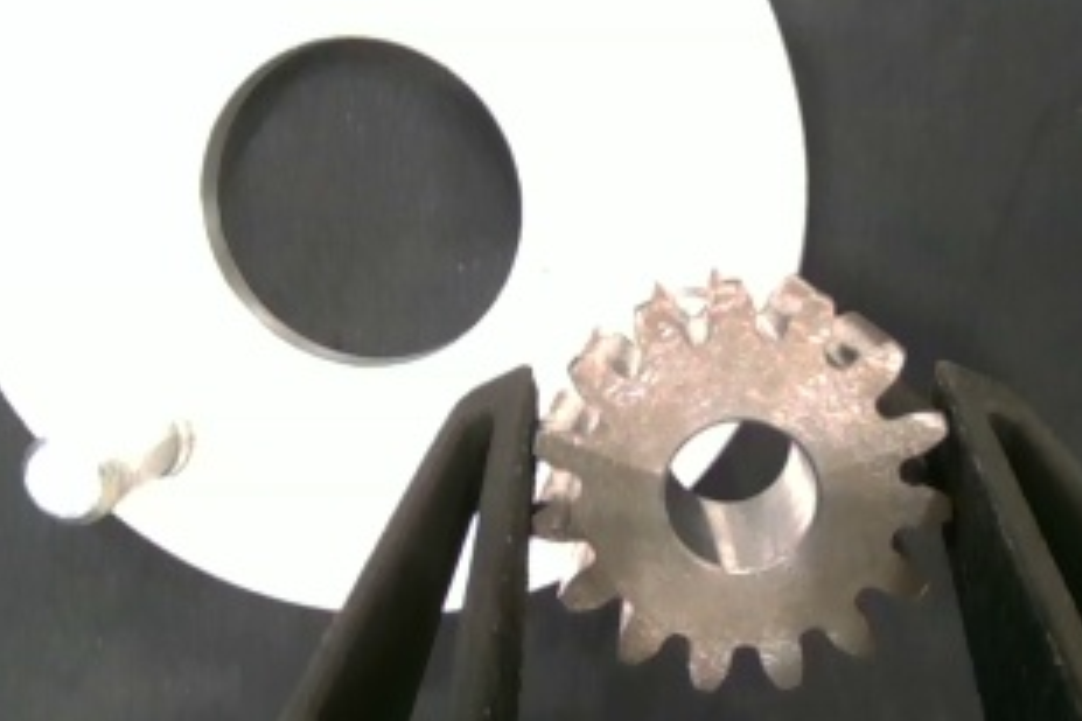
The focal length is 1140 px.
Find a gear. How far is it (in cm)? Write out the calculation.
Location: (737, 575)
Edges: (742, 288), (742, 645)
Apparent size = 645 - 288 = 357 px
Real size ≈ 3.5 cm
Depth = focal length * real size / apparent size = 1140 * 3.5 / 357 = 11.2 cm
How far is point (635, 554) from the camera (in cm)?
11.2
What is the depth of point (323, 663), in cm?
8.3
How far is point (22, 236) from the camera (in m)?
0.184
